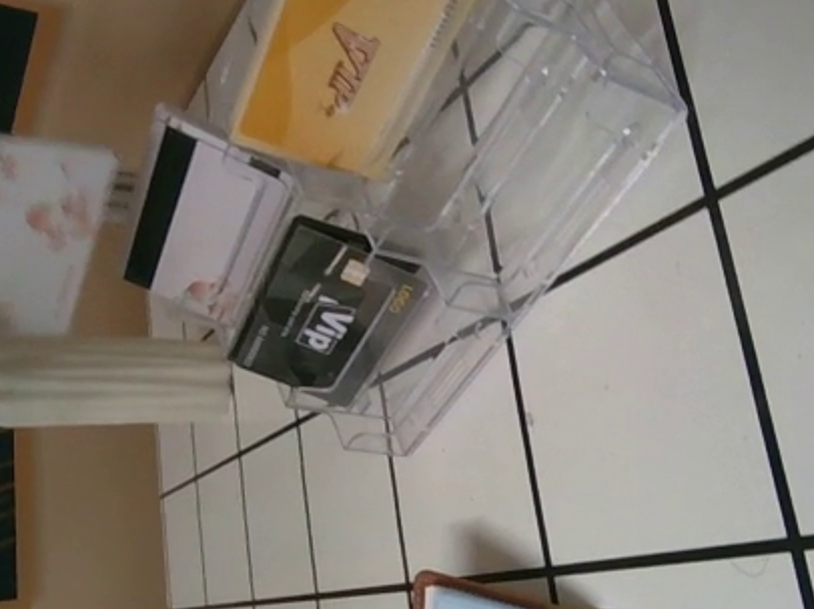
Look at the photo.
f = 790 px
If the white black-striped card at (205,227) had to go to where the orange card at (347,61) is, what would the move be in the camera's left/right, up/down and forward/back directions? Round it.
Right: 3 inches; up: 2 inches; back: 3 inches.
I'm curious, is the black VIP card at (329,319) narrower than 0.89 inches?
No.
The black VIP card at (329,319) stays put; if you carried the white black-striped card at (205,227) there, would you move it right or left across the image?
Right.
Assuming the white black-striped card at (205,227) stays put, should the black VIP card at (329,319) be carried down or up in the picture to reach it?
Up.
